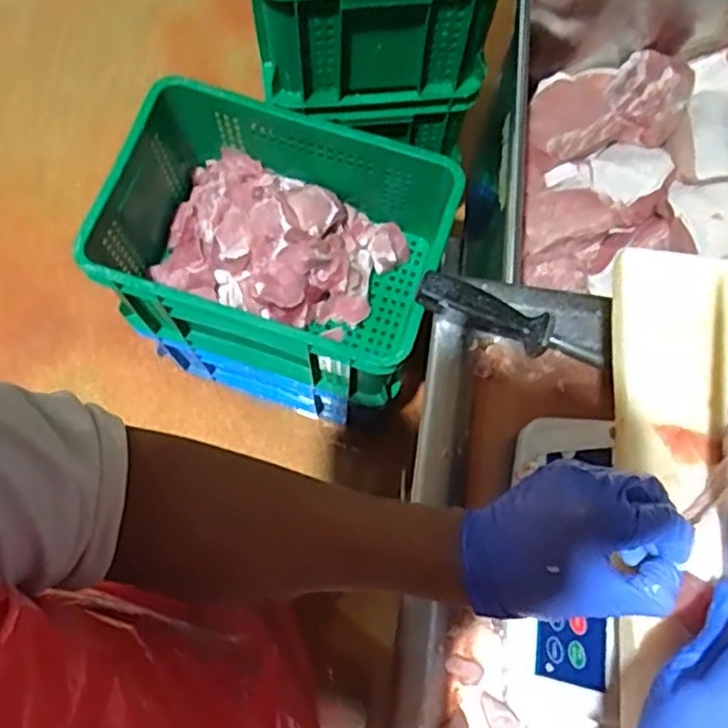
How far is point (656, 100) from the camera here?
1067mm

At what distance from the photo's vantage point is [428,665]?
543mm

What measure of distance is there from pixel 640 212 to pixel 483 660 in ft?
2.514

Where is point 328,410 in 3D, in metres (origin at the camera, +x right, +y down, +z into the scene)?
(-0.079, 0.104, 1.507)

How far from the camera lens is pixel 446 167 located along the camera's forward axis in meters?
1.100

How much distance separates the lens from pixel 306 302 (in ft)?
4.025

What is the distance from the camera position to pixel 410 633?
548 mm

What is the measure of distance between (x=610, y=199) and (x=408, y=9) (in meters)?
0.423

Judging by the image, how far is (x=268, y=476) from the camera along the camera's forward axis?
0.394 m

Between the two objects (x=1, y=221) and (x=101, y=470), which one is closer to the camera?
(x=101, y=470)

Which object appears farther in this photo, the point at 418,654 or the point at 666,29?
the point at 666,29

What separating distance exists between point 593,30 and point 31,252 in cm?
125.4

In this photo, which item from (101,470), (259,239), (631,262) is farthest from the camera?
(259,239)

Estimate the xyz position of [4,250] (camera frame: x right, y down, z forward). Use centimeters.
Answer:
(-82.9, -26.2, 156.8)

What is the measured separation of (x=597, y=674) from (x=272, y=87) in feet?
3.224

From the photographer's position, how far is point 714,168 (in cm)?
104.3

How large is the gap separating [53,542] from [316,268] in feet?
3.050

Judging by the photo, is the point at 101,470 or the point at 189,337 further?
the point at 189,337

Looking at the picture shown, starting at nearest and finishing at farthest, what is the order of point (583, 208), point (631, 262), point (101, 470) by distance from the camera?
point (101, 470) → point (631, 262) → point (583, 208)

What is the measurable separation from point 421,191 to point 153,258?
21.06 inches

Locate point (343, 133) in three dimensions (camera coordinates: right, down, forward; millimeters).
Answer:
(-34, -383, 1129)

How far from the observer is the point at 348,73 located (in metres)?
1.071

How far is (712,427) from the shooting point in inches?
17.43
